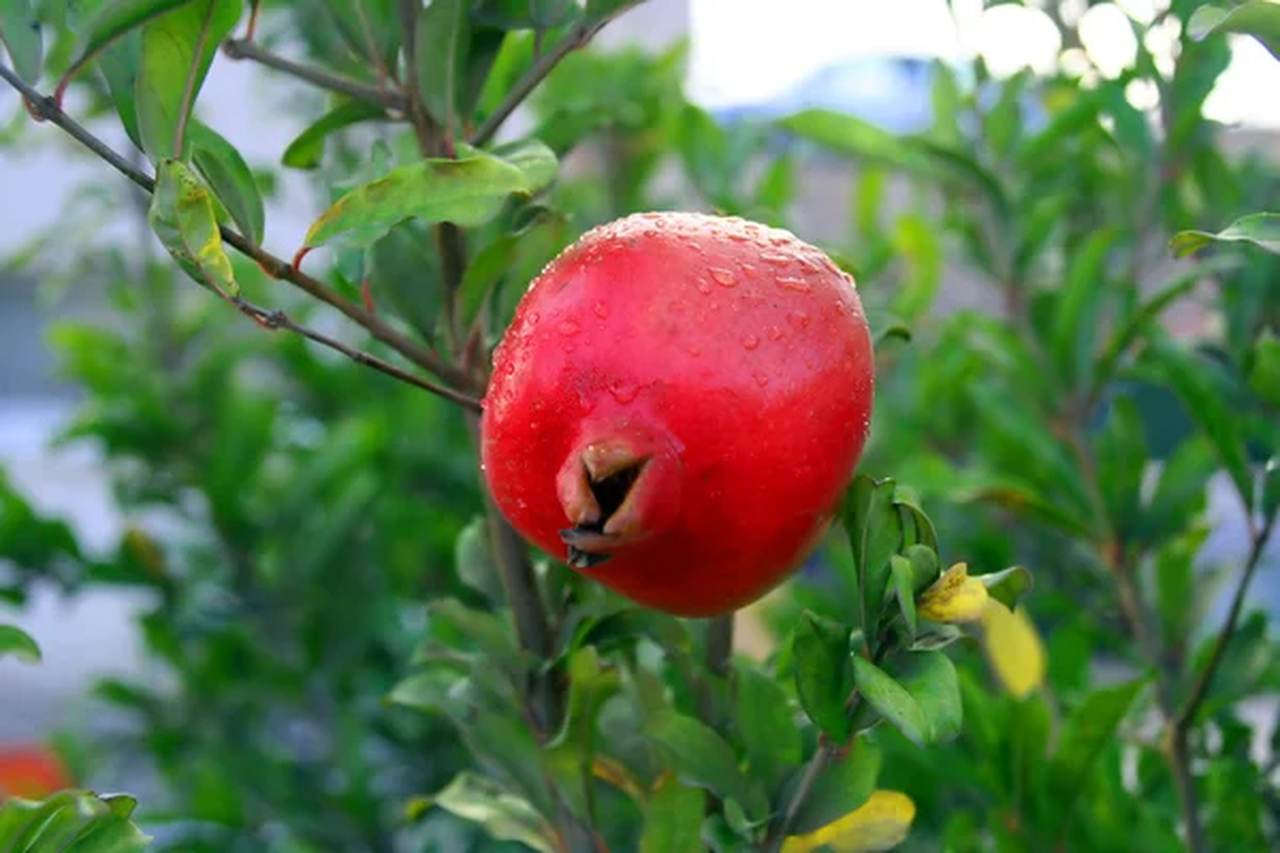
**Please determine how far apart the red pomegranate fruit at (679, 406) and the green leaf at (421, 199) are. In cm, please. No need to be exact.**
Around 7 cm, point to point.

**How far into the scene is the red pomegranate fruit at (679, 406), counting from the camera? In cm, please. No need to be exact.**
Its depth is about 34 cm.

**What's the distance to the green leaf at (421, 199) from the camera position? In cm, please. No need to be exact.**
Roughly 38 cm.

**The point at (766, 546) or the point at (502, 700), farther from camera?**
The farther one is the point at (502, 700).

